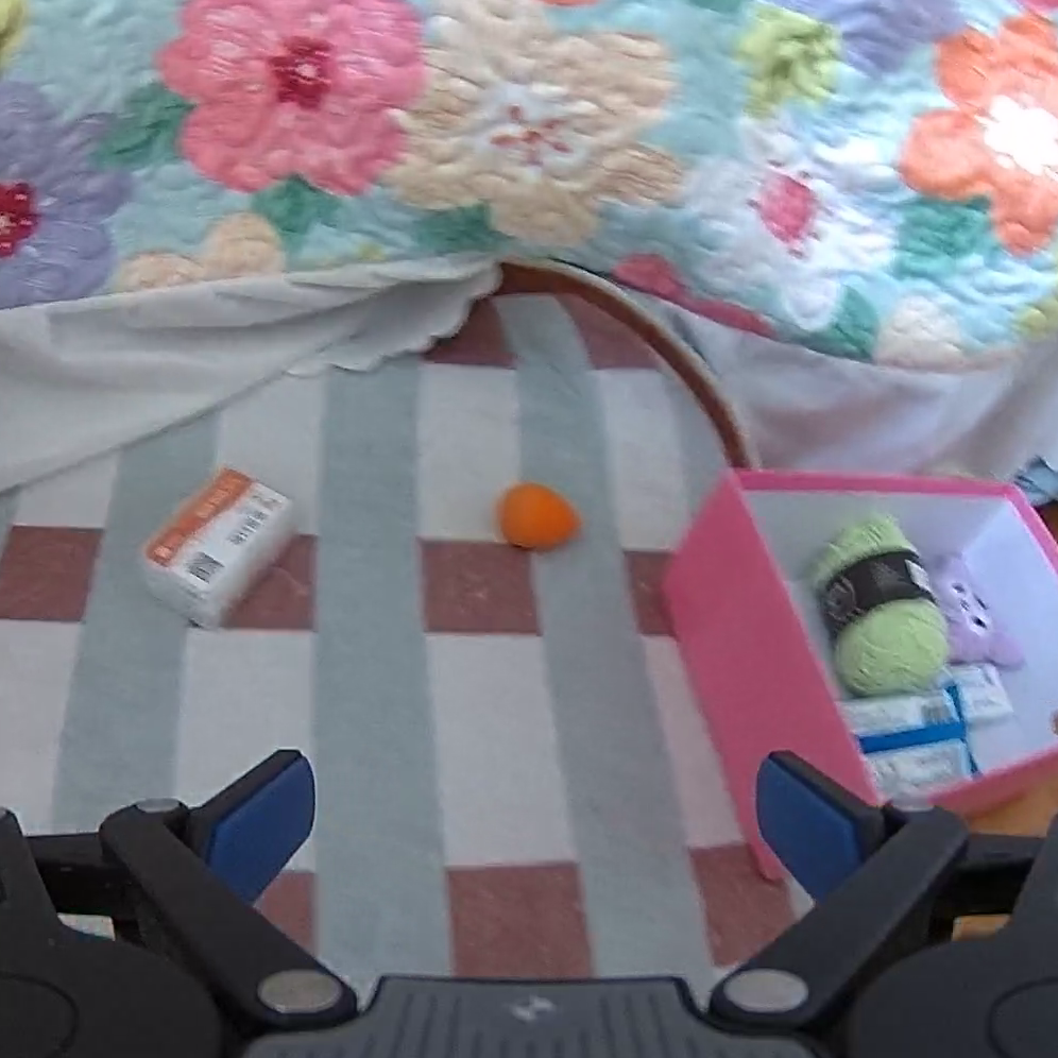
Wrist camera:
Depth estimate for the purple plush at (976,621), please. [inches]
Roughly 20.3 in.
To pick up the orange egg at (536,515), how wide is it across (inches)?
Maybe 2.1 in.
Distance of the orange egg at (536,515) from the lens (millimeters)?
478 mm or so.
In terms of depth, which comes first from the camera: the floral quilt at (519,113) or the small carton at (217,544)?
The floral quilt is closest.
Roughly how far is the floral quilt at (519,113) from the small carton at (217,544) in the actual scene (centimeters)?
I get 27.6 cm.
